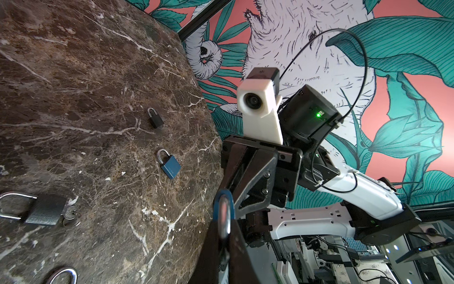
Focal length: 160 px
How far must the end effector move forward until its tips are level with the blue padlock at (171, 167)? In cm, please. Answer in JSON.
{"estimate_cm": 25.9}

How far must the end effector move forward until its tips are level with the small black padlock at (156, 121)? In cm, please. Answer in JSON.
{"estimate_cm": 32.2}

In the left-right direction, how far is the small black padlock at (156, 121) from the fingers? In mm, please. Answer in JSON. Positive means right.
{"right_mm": -163}

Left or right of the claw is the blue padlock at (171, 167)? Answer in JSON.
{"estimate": "left"}

